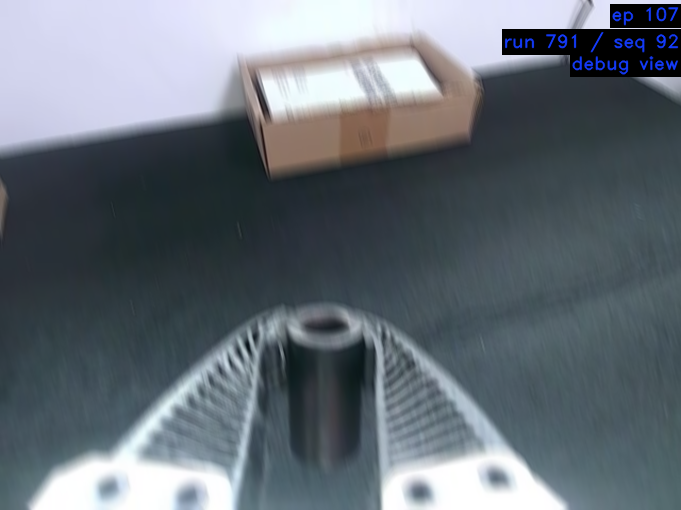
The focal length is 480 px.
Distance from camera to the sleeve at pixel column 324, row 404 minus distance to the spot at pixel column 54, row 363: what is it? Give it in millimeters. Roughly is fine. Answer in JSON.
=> {"answer_mm": -146}
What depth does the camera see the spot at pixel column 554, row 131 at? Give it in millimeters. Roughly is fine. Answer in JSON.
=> {"answer_mm": 438}
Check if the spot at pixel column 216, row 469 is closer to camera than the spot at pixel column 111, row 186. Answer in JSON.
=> {"answer": true}
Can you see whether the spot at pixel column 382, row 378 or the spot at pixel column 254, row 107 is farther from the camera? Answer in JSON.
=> {"answer": "spot at pixel column 254, row 107"}
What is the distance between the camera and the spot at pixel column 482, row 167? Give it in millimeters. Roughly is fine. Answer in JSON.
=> {"answer_mm": 399}
